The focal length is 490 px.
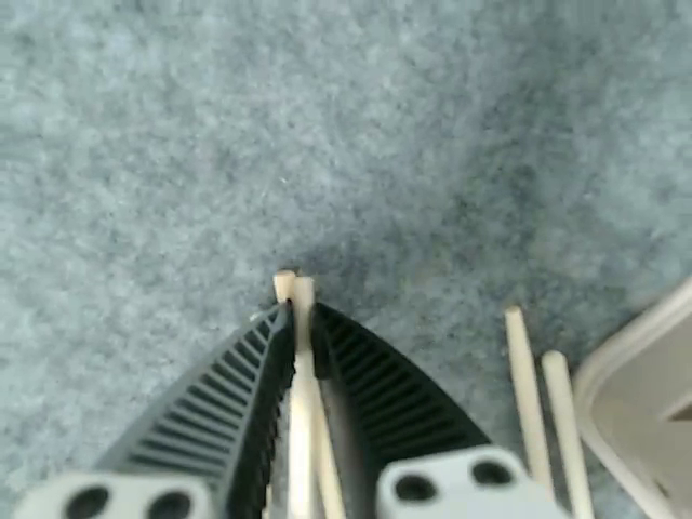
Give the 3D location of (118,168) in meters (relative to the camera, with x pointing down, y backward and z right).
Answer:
(-0.020, -0.107, -0.049)

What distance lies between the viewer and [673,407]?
11.7 cm

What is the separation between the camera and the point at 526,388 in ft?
0.45

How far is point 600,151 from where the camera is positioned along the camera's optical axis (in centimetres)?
12.1

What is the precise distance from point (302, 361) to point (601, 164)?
90 mm

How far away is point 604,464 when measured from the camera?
5.93 inches

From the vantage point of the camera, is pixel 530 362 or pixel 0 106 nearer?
pixel 0 106

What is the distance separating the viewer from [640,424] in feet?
0.40

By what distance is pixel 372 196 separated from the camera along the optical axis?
117 mm

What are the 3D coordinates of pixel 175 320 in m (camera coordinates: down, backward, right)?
(0.015, -0.120, -0.041)

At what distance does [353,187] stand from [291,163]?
1.5cm

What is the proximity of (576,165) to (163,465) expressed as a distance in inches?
4.41

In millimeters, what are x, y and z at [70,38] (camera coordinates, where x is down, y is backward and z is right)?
(-45, -98, -55)

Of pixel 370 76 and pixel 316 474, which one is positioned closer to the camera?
pixel 370 76

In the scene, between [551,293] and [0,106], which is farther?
[551,293]

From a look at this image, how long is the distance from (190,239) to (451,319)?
0.07 meters

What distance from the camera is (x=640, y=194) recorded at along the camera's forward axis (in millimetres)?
126

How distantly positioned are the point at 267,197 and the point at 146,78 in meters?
0.04

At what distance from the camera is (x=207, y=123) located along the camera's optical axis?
107mm

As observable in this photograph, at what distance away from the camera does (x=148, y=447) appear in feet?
0.27

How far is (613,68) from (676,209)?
4.2cm
